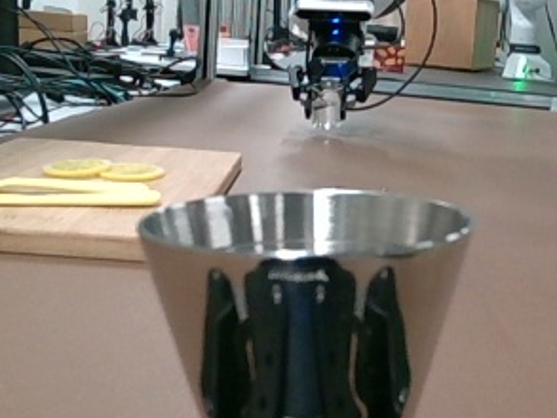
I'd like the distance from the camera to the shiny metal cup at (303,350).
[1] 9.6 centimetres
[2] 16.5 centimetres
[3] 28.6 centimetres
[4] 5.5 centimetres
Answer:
1
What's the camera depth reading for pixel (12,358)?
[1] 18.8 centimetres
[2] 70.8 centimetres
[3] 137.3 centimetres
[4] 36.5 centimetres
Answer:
4
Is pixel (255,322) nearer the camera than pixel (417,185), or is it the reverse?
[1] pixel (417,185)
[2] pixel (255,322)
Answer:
2
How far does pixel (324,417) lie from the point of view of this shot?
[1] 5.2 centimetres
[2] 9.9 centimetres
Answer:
2
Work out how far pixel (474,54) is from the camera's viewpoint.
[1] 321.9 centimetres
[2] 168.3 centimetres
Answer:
1
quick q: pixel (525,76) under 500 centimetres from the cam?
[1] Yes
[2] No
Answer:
1
